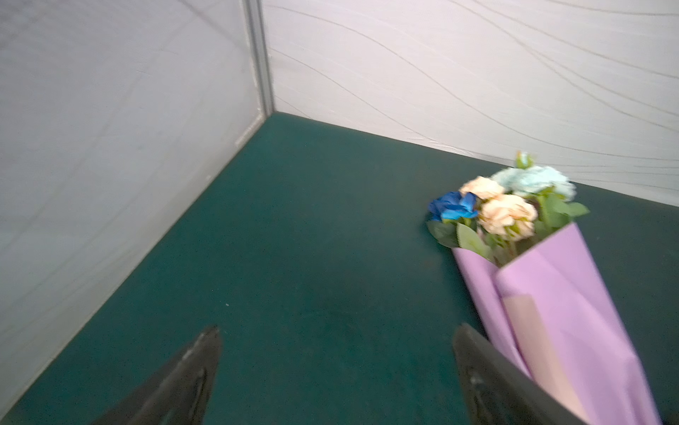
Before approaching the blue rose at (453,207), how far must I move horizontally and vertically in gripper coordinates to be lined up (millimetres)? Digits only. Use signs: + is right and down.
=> 193, 82
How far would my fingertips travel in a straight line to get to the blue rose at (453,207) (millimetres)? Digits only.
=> 349
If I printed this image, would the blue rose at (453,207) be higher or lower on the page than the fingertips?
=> higher
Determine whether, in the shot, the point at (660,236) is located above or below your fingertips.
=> above
